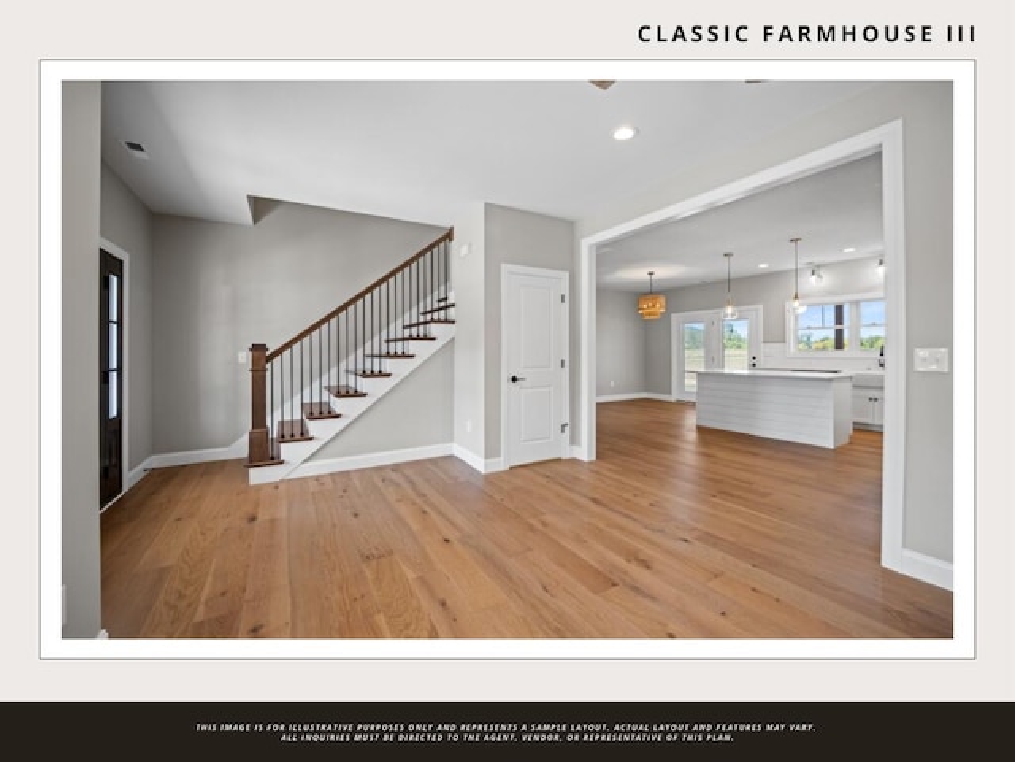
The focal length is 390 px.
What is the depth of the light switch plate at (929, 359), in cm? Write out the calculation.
Edges: (913, 360), (950, 360)
True size ≈ 16.4 cm
Size in the image = 950 − 913 = 37 px
Depth = focal length × true size / size in the image = 390 × 16.4 / 37 = 172.9 cm
